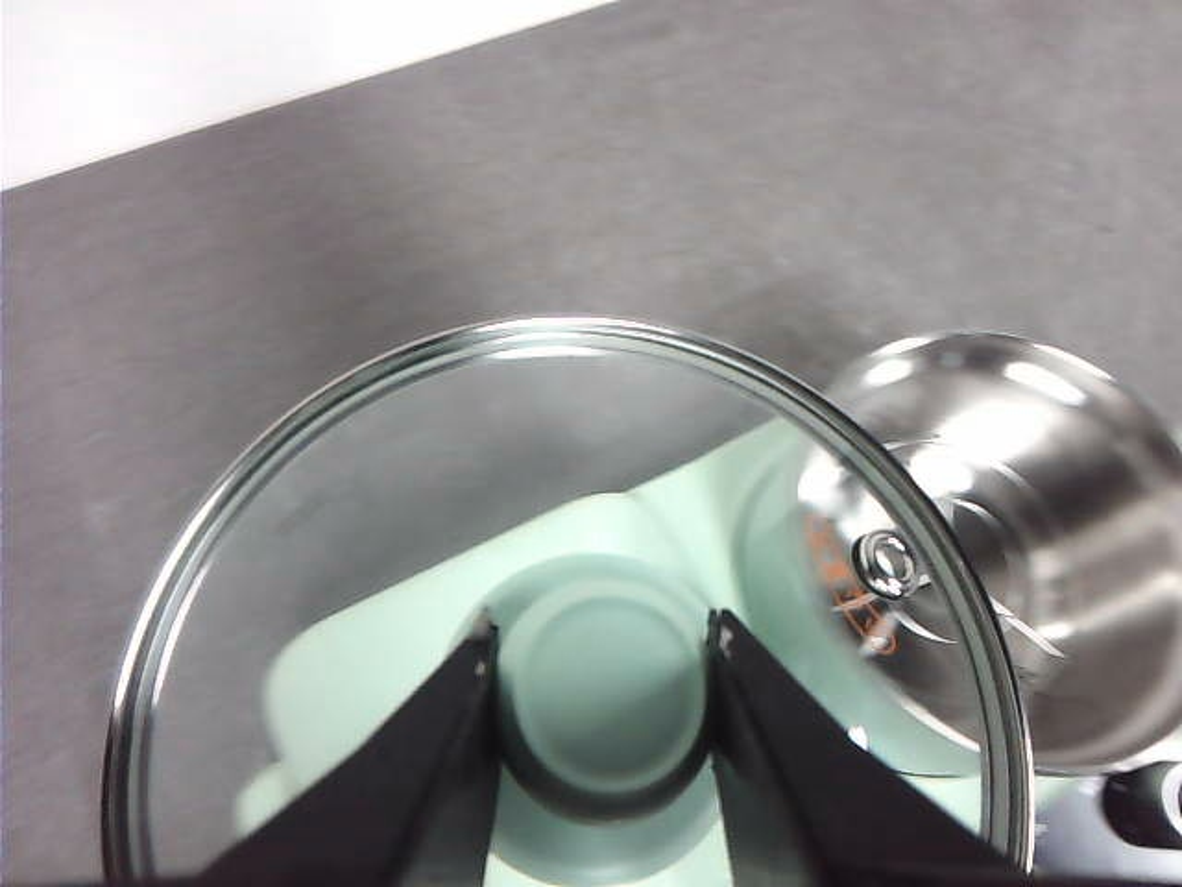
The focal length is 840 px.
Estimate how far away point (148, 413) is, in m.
0.422
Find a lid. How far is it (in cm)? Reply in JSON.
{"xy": [667, 512], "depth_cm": 36.1}
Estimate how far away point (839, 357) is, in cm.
47.3
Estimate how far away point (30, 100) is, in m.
0.421
